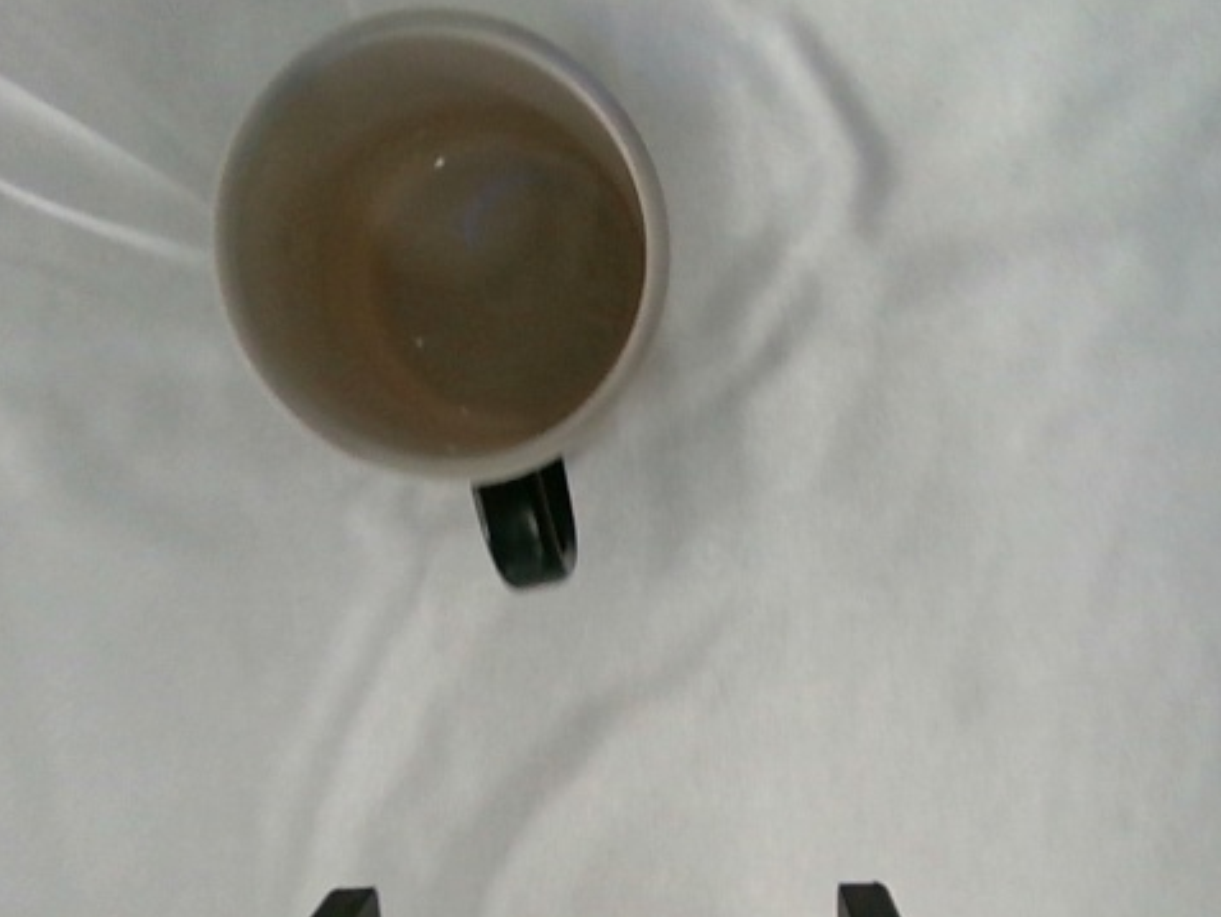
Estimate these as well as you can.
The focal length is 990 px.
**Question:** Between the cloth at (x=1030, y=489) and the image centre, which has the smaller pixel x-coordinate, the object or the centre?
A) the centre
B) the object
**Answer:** A) the centre

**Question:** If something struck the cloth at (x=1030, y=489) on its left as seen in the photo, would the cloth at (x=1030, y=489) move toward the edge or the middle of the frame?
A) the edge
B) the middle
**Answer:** A) the edge

